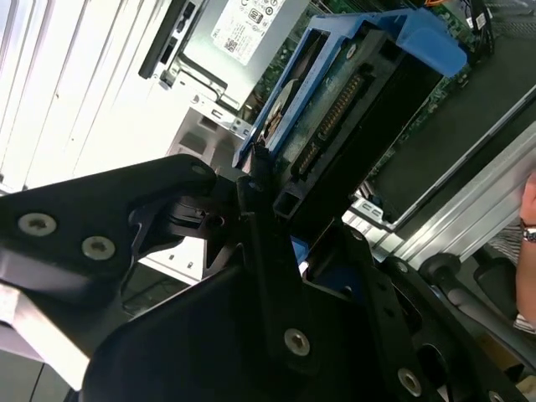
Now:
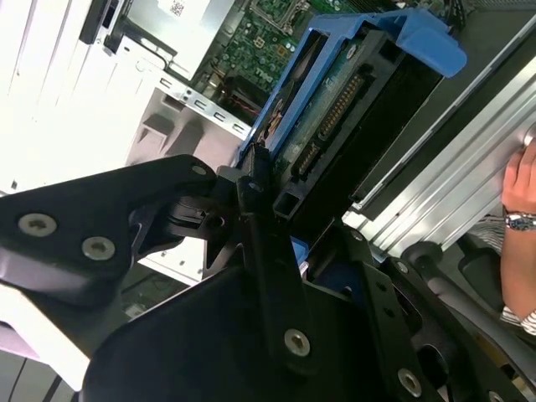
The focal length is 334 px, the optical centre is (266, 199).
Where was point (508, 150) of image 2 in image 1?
[528, 166]
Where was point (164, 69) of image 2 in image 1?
[216, 101]
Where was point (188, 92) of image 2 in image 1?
[238, 122]
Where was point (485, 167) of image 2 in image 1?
[504, 183]
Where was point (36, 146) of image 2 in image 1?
[71, 164]
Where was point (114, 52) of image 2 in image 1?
[170, 86]
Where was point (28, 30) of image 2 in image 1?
[70, 55]
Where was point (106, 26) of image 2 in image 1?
[164, 62]
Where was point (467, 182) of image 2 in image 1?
[487, 196]
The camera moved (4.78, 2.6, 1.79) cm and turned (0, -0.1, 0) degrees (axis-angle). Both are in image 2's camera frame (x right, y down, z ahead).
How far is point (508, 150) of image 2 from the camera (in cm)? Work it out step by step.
In image 1: (528, 166)
Lens distortion: small
Without the rotation = (528, 166) rotated by (0, 0.1, 0) degrees = (529, 166)
Parallax in x = 529 - 508 = 21 px
Pixels from centre = 529 - 266 = 263 px
Depth = (focal length · move right - pixels from centre · move ahead) / parallax = (334 · 4.78 - 263 · 1.79) / 21 = (1596.52 - 470.77) / 21 = 1125.75 / 21 = 53.6 cm
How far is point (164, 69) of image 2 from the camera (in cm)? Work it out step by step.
In image 1: (216, 101)
Lens distortion: small
Without the rotation = (216, 101) rotated by (0, 0.1, 0) degrees = (217, 101)
Parallax in x = 217 - 164 = 53 px
Pixels from centre = 217 - 266 = -49 px
Depth = (focal length · move right - pixels from centre · move ahead) / parallax = (334 · 4.78 - (-49) · 1.79) / 53 = (1596.52 - (-87.71)) / 53 = 1684.23 / 53 = 31.8 cm
